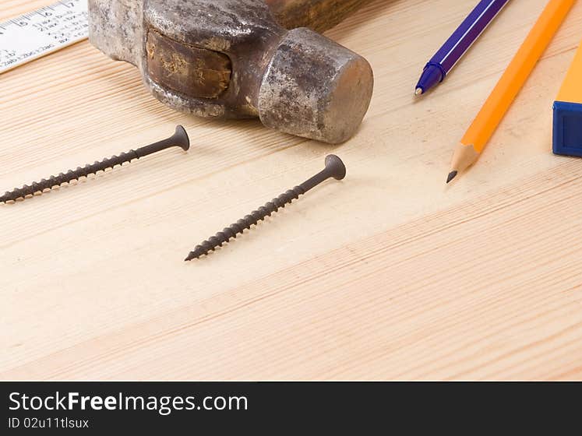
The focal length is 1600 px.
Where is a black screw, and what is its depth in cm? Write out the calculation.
Pixel: (271, 206)
Edges: (187, 259), (341, 163)
Size in pixels = √((341 - 187)² + (259 - 163)²) = 181 px
Real size ≈ 5.7 cm
Depth = focal length × real size / size in pixels = 1600 × 5.7 / 181 = 50.4 cm
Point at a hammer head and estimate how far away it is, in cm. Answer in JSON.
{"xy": [226, 52], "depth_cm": 52.9}
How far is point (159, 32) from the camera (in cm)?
53.3
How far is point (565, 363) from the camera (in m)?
0.450
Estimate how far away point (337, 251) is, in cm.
49.2
